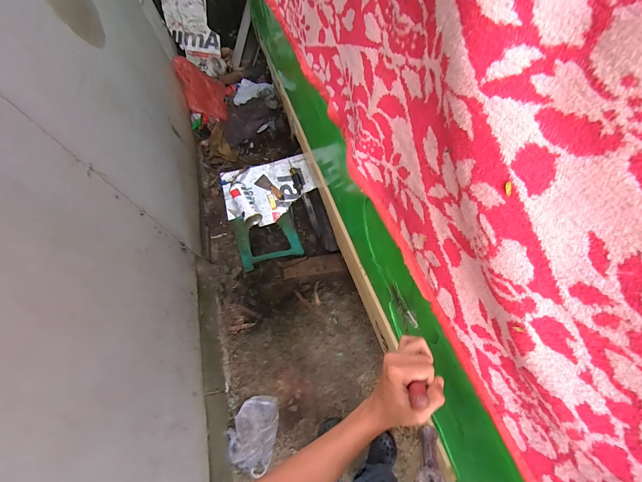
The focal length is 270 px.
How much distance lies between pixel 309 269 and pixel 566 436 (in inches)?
44.16

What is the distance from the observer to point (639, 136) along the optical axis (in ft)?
0.522

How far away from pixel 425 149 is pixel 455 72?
0.100 metres

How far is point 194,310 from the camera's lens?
1047 mm

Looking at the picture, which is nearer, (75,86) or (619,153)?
(619,153)

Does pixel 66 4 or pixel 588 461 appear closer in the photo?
pixel 588 461

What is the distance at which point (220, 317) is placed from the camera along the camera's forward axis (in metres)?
1.337

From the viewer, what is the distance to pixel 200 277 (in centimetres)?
121.0

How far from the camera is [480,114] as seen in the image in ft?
0.706

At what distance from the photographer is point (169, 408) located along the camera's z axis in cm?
78.3

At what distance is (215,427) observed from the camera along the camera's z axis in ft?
3.333

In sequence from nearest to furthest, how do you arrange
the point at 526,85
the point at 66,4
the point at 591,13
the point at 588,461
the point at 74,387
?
the point at 591,13, the point at 526,85, the point at 588,461, the point at 74,387, the point at 66,4

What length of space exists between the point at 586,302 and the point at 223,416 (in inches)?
49.75

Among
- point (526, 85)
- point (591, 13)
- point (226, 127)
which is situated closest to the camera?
point (591, 13)

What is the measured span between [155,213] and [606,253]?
43.89 inches

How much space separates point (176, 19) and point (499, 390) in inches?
87.14

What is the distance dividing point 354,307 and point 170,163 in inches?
42.25

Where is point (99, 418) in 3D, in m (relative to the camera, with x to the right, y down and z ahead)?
(-0.500, 0.401, 0.609)

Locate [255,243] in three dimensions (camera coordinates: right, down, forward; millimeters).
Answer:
(-356, 12, 1471)

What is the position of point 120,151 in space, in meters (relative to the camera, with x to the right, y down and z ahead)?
(-0.671, -0.297, 0.903)

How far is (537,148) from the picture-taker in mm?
200

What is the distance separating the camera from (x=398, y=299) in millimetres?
543

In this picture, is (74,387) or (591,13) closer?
(591,13)
